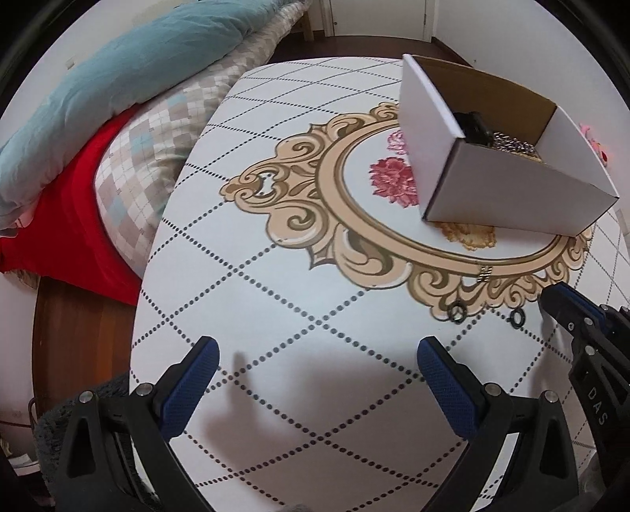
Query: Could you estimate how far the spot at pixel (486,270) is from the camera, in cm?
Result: Around 12.7 centimetres.
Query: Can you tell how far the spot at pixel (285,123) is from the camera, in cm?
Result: Around 19.6 centimetres.
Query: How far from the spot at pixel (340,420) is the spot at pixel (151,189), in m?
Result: Around 0.262 metres.
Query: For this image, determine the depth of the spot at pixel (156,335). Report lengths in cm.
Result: Around 13.7 centimetres.
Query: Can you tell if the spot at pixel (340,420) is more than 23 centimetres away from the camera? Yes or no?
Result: No.
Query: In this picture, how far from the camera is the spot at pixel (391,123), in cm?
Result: Around 18.2 centimetres.
